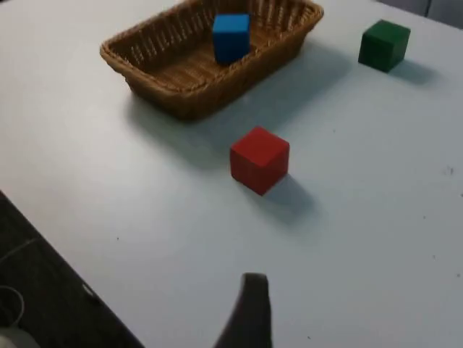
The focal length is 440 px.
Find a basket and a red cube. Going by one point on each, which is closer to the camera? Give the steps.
Basket: at (209, 54), depth ~ 70.4 cm
Red cube: at (259, 159), depth ~ 48.9 cm
Compare the depths: 48.9 < 70.4
Closer to the camera: red cube
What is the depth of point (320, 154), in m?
0.558
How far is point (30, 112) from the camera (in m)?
0.647
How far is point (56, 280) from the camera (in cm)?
142.2
